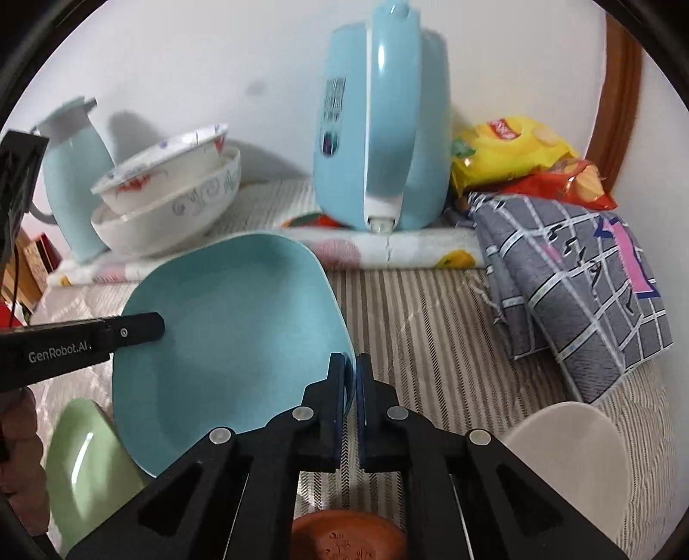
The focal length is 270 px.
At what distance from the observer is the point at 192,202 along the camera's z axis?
0.19 meters

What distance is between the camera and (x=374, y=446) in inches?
2.56

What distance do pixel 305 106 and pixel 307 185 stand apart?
113mm

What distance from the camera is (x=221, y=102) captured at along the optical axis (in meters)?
0.26

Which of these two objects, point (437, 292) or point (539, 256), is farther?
point (437, 292)

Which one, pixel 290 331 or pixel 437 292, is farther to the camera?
pixel 437 292

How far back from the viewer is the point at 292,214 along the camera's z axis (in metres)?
0.29

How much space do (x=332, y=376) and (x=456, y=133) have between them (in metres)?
0.34

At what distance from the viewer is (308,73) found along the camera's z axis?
24.5cm

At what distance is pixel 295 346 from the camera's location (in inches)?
6.13

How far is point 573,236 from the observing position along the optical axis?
17.3 centimetres

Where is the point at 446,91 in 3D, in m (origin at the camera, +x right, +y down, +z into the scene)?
(0.087, -0.181, 0.174)

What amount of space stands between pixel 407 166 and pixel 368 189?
0.05 meters

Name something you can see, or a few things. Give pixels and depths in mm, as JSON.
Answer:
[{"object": "blue plate", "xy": [233, 332], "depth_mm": 159}]

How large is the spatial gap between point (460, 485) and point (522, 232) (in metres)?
0.17

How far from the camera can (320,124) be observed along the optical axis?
0.682 feet

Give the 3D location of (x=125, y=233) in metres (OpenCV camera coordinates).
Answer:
(-0.205, -0.055, 0.174)

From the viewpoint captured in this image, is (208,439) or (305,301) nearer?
(208,439)
